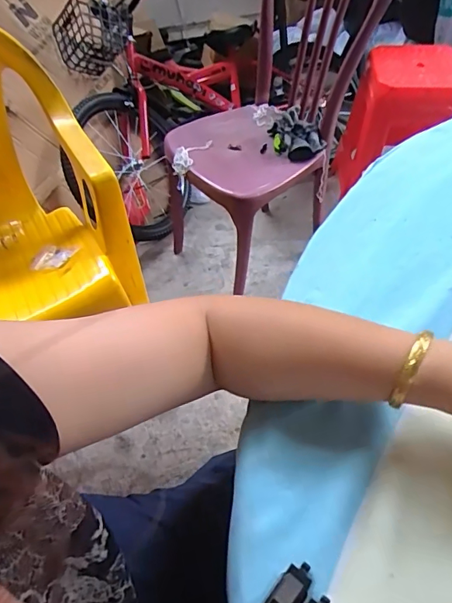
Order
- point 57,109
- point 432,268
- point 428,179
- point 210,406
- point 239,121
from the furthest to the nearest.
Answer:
point 239,121
point 210,406
point 57,109
point 428,179
point 432,268

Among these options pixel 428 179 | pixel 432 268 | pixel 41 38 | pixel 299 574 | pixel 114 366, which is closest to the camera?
pixel 299 574

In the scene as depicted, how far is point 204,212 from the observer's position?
6.163 feet

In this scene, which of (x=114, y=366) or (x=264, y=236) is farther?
(x=264, y=236)

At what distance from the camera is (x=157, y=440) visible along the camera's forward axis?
1217 mm

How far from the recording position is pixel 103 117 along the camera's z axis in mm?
1736

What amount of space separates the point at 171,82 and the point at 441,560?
6.143ft

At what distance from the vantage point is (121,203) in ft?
3.324

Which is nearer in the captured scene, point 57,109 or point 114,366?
point 114,366

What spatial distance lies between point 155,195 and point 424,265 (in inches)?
58.44

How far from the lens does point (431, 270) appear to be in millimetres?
432

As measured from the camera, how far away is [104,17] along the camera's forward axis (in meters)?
1.709

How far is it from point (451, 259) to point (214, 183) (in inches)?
34.09

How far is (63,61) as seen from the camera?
171.5 centimetres

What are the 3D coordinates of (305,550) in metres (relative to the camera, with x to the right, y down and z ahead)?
(0.051, 0.159, 0.290)

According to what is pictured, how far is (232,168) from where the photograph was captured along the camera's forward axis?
127.5cm

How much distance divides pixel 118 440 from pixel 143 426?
0.071 metres

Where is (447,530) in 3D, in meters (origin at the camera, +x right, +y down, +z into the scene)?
(0.144, 0.149, 0.290)

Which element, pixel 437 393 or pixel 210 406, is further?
pixel 210 406

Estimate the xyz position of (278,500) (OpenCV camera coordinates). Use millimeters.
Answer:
(36, 137, 311)

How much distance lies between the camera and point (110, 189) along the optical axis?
0.990 metres

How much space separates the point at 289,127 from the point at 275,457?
1.110 metres

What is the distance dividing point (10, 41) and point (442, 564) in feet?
4.219
